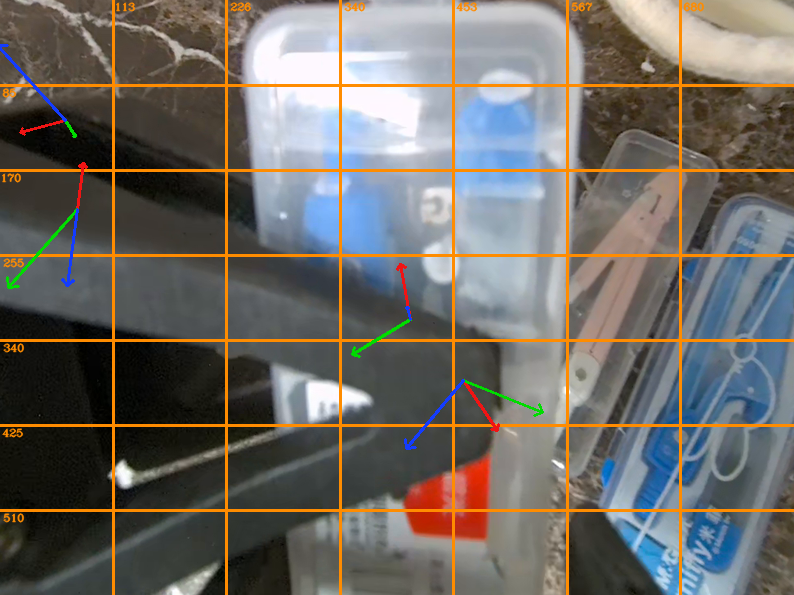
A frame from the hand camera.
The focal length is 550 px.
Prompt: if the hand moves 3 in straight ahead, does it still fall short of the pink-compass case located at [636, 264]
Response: Yes.

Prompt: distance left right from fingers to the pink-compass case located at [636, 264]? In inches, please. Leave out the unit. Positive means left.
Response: -3.5

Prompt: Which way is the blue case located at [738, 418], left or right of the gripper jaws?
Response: right

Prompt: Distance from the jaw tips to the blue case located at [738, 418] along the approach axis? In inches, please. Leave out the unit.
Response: 3.4

